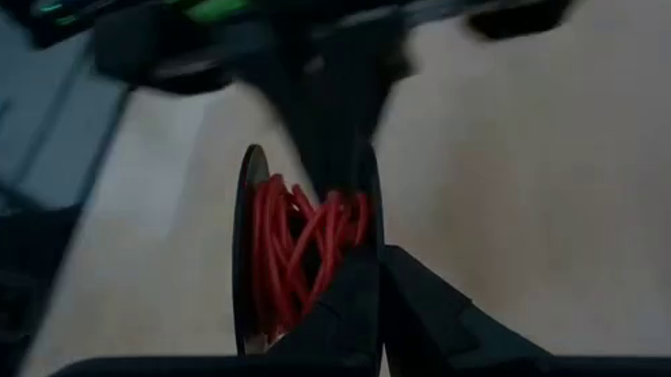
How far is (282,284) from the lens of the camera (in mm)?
111

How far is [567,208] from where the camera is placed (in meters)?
0.222

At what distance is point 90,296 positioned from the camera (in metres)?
0.348

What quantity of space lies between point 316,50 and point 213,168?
0.216 m

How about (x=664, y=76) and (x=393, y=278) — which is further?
(x=664, y=76)

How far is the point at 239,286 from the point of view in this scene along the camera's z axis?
11.0 centimetres

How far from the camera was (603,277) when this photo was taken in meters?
0.200

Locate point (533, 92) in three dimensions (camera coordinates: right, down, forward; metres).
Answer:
(0.119, -0.058, 0.264)

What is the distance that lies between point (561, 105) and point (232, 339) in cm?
23.9

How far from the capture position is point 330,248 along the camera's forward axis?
0.111m

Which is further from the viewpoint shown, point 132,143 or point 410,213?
point 132,143

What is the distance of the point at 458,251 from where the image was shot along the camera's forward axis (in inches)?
9.27

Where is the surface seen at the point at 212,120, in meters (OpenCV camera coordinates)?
(-0.110, -0.061, 0.395)

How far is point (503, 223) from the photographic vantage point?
232 mm

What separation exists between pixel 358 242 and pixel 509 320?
0.436ft

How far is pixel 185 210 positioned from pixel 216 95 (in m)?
0.122

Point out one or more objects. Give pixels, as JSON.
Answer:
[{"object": "red cord", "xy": [293, 263]}]

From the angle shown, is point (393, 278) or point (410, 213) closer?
point (393, 278)
